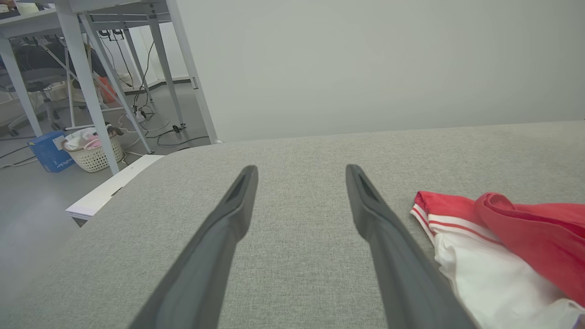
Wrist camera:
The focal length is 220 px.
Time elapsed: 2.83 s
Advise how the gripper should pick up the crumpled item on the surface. Pinch a raised fold and lift gently.
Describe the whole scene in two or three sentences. Two dark gripper fingers reach over a grey, fabric-like surface, with crumpled red and white cloth lying to the right. A pale panel stands behind the surface. On the left, the floor holds table legs, loose cables, a woven basket and a blue box.
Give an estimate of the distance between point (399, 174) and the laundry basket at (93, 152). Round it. 61 inches.
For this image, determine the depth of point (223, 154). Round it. 17 inches.
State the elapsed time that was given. The elapsed time is 2.83 s.
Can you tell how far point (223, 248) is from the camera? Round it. 3 inches.
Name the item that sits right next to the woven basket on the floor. A blue box
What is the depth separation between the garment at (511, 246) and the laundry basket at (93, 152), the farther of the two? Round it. 40 inches.
